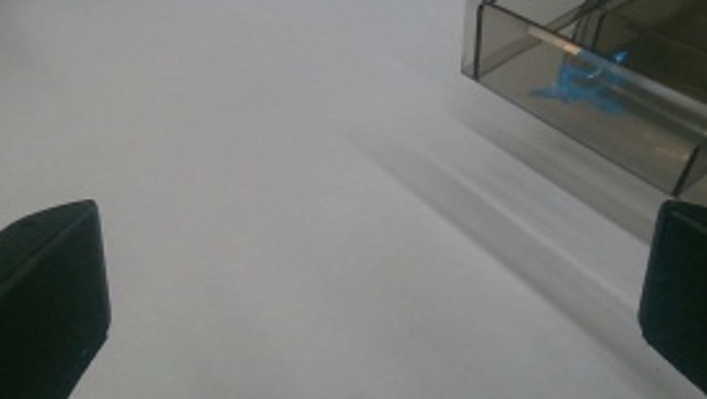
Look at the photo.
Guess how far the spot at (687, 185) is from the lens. 151 millimetres
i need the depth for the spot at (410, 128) 230 millimetres
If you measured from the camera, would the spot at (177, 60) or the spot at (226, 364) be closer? the spot at (226, 364)
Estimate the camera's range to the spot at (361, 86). 252 millimetres
